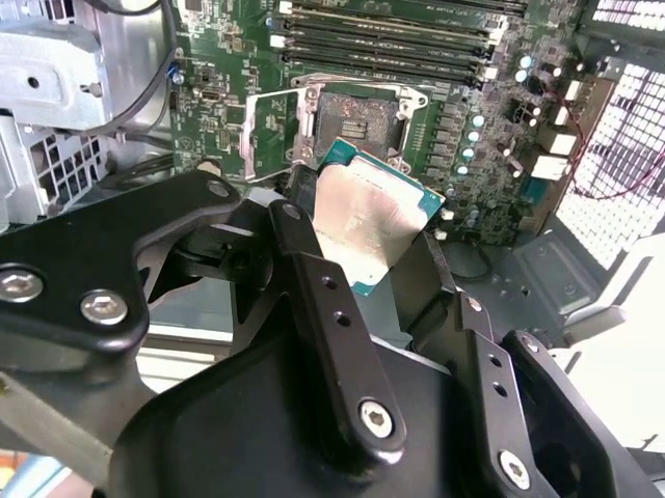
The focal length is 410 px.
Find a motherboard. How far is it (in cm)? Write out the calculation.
Location: (434, 85)
Endpoints: (171, 122), (552, 122)
Size in pixels = 552 - 171 = 381 px
Physical size: about 29.4 cm
Depth = focal length * physical size / size in pixels = 410 * 29.4 / 381 = 31.6 cm
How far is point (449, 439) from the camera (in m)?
0.074
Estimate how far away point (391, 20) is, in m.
0.279
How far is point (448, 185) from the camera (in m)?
0.346
